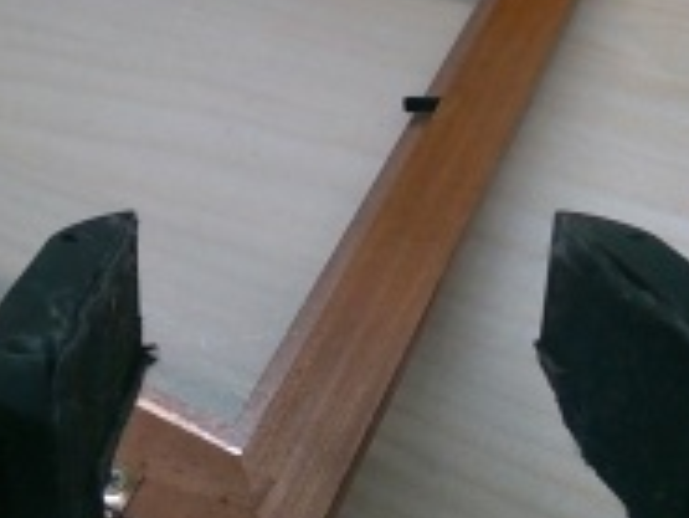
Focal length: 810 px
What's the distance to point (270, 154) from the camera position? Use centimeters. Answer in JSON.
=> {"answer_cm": 22.1}
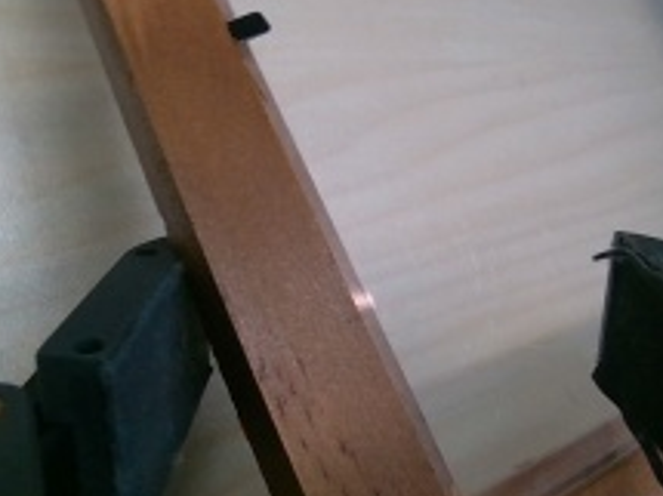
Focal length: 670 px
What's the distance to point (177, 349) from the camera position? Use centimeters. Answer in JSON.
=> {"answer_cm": 8.0}
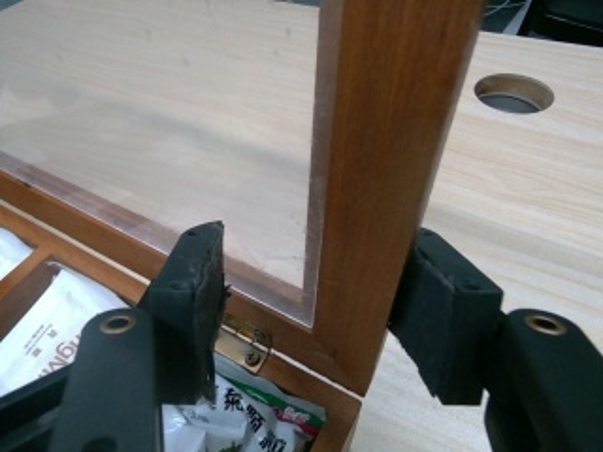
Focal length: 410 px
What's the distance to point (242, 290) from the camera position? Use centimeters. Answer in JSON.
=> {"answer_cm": 11.0}
